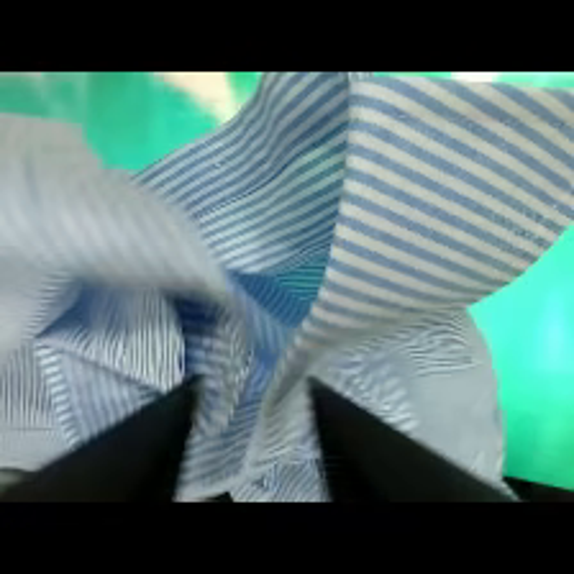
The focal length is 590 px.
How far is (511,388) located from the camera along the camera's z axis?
36.5cm

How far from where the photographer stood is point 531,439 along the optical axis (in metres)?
0.36

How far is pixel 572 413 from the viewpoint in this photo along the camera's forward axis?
13.97 inches

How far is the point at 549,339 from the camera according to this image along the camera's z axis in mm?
356

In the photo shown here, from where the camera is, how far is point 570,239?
348 millimetres

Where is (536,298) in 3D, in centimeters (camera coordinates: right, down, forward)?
(17.5, -1.2, 35.8)

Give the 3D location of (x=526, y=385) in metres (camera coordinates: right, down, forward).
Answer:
(0.171, 0.041, 0.363)

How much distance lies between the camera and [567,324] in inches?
13.86

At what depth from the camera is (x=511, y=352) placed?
36.4cm

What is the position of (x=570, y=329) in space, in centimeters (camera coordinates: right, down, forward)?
(19.2, 0.6, 35.2)

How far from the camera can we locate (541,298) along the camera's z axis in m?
0.36

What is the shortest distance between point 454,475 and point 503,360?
0.25m

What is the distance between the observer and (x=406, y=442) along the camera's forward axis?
16.7 centimetres
